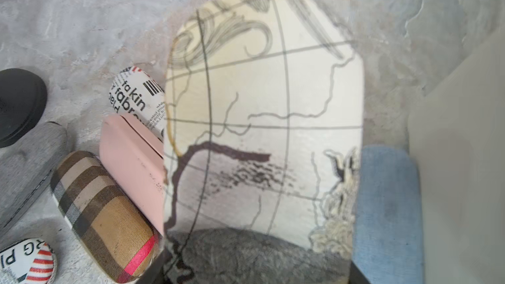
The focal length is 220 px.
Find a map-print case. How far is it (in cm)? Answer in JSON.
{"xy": [262, 122], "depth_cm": 6.1}
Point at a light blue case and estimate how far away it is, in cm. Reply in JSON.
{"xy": [386, 209], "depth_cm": 20.8}
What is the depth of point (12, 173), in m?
0.27
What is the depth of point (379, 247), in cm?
20.1
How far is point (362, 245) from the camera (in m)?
0.20
